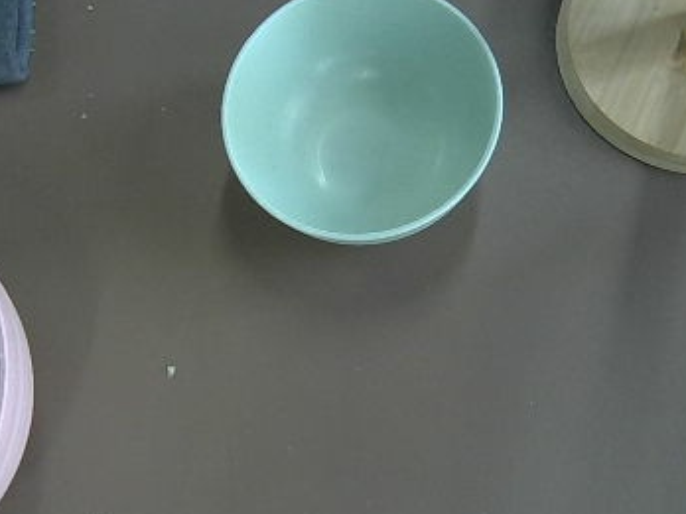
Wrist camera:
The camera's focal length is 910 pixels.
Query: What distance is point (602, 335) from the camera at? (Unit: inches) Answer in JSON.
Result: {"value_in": 17.7}
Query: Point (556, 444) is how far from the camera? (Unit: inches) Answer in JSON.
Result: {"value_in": 17.2}
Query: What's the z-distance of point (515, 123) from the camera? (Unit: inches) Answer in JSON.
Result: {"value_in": 19.2}
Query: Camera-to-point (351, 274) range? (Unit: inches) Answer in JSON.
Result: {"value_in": 18.7}
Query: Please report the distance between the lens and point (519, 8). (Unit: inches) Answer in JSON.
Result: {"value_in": 19.9}
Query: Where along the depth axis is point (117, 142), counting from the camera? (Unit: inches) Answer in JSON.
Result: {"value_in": 20.2}
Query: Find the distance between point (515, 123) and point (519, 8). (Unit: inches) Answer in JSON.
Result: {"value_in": 2.6}
